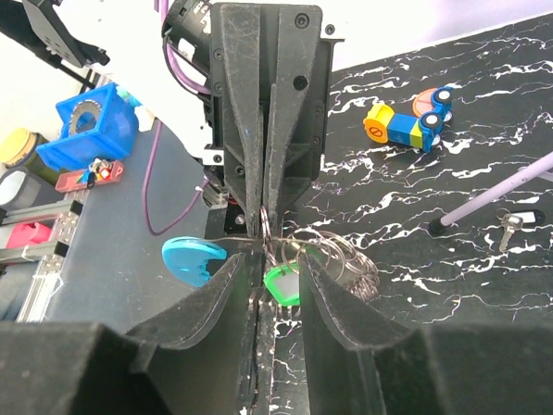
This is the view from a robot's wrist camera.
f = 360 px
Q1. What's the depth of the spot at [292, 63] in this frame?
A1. 188 millimeters

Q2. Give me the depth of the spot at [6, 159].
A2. 2153 millimeters

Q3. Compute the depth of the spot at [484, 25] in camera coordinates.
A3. 656 millimeters

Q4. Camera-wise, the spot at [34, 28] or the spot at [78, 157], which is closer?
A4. the spot at [34, 28]

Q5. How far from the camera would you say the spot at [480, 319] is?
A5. 447 millimeters

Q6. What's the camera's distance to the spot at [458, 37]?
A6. 666 millimeters

